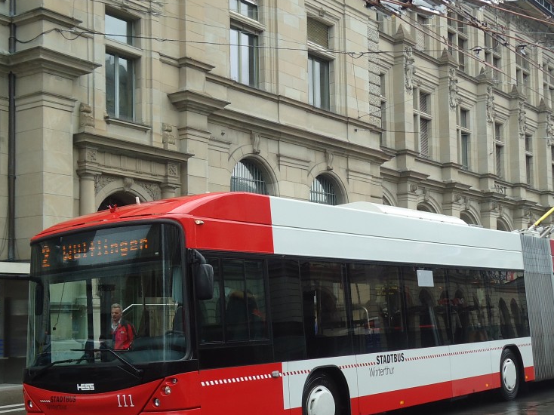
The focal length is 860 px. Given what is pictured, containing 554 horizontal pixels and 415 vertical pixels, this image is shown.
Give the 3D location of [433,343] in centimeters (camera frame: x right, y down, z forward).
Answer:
(255, 222, 1377)

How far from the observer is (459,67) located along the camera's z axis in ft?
123

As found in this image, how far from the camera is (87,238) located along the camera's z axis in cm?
1003

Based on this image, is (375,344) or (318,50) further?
(318,50)

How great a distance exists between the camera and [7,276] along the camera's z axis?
14.6 metres

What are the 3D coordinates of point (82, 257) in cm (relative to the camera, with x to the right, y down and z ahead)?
(-223, 58, 997)

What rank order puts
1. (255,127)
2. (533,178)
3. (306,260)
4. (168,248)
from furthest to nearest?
(533,178) → (255,127) → (306,260) → (168,248)

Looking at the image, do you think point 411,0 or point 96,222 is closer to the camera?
point 96,222

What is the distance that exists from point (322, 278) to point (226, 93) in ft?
42.4

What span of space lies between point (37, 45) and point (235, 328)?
11.0 metres

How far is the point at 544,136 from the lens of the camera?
44457 mm

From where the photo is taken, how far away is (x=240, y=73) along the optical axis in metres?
24.9

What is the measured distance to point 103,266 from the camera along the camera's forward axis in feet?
31.9

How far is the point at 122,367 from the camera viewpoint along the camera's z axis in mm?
9266

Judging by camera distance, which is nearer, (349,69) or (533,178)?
(349,69)

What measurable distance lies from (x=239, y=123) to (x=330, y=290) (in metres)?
12.9

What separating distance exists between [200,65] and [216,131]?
1848 mm

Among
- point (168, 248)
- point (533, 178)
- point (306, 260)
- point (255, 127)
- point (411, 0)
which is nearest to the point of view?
point (168, 248)

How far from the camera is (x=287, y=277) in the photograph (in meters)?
10.9

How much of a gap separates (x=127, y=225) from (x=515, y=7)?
34458 millimetres

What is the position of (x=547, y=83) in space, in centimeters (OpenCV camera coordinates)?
(1484, -682, 4660)

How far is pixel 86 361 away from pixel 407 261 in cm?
576

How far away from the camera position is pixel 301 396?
10.8 meters
